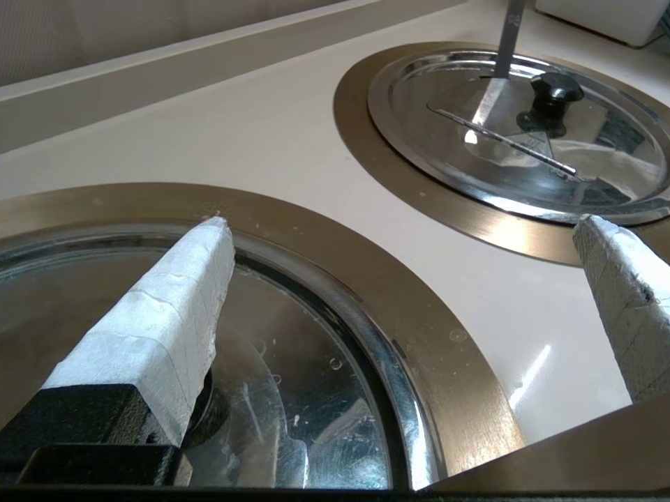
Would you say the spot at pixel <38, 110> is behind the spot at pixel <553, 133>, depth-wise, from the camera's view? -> No.
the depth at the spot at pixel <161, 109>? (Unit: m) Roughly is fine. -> 0.31 m.
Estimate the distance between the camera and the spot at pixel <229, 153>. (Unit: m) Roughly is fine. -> 0.29 m.
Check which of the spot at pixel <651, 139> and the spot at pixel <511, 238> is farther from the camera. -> The spot at pixel <651, 139>.
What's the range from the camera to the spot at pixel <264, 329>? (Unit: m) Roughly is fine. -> 0.19 m.
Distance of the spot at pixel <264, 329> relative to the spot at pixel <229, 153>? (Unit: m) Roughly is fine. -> 0.14 m.
